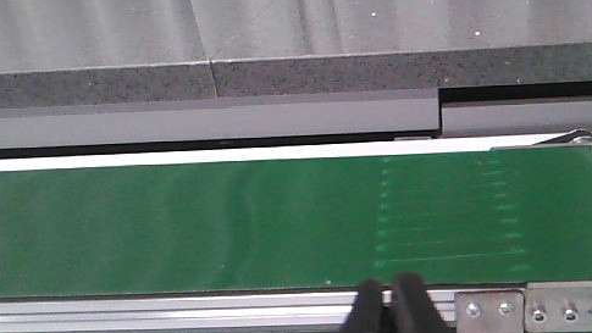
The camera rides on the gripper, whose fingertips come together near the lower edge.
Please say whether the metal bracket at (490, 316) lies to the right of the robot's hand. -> Yep
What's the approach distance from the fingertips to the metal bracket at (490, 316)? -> 15 cm
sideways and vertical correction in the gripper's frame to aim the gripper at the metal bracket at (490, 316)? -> Right 5 cm, down 10 cm
